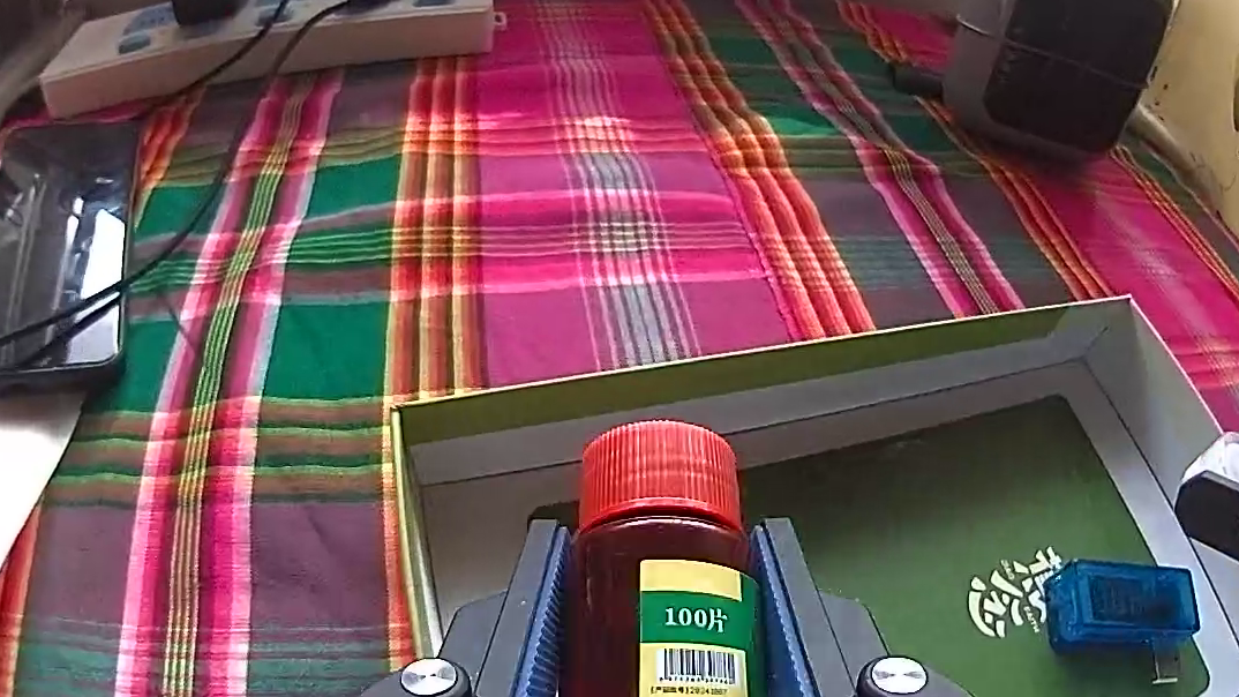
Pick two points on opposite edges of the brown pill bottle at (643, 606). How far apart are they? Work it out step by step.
Actual size ~ 2.8 cm
Opposite edges: (564, 606), (759, 606)
Size in the image = 759 - 564 = 195 px
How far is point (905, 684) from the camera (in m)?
0.07
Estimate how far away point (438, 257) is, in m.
0.23
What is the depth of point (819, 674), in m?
0.08
